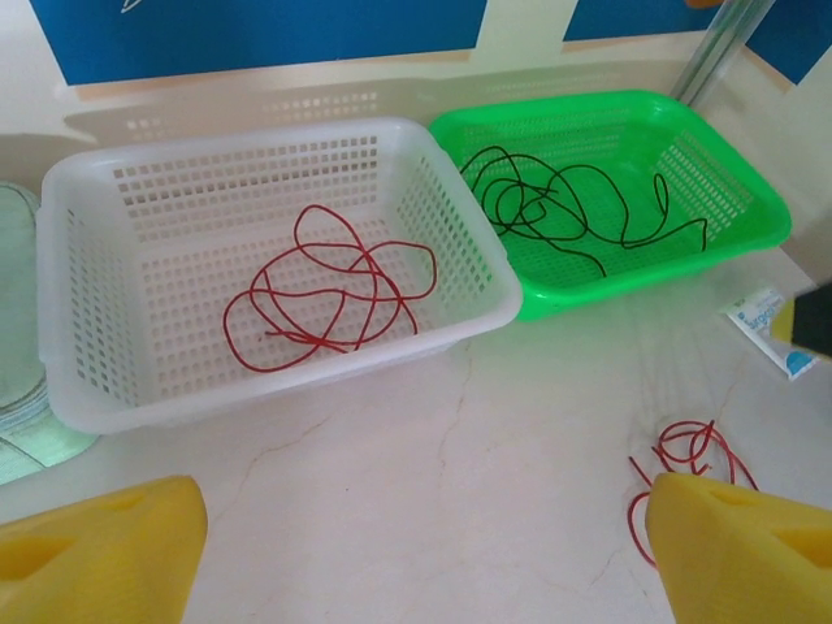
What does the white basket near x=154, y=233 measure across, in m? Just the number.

0.353

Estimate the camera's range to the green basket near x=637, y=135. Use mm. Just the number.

687

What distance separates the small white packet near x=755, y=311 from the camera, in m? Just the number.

0.593

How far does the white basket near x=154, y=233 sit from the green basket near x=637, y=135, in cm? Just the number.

60.9

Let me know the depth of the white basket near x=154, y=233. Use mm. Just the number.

499

